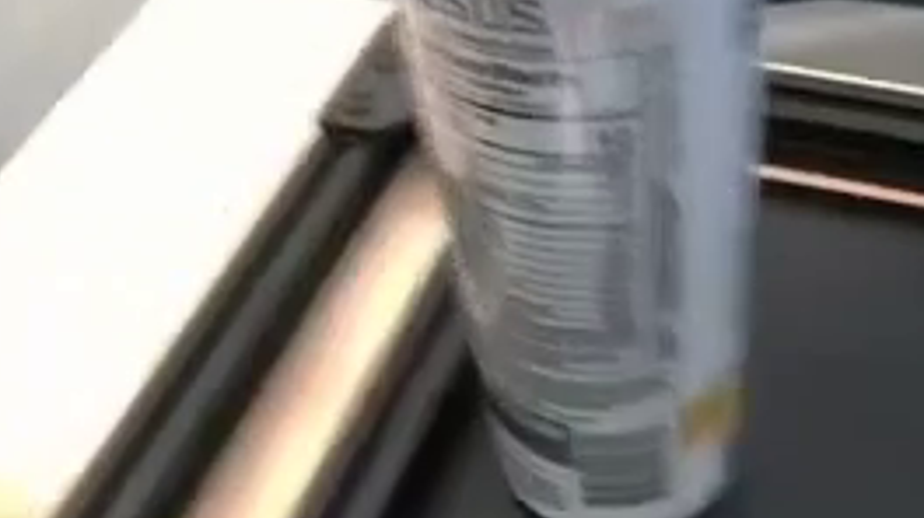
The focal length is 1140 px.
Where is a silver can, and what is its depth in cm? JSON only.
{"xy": [579, 141], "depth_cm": 16.8}
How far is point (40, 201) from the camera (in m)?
0.350
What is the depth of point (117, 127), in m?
0.367
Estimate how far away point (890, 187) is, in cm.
32.2
